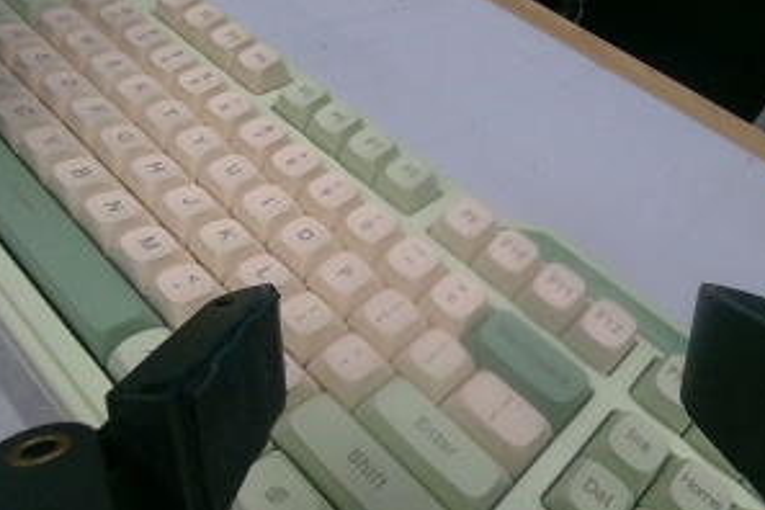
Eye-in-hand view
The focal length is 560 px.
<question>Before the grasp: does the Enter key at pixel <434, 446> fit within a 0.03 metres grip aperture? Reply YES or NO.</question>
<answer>YES</answer>
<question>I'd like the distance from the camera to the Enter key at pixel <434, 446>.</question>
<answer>about 5 inches</answer>
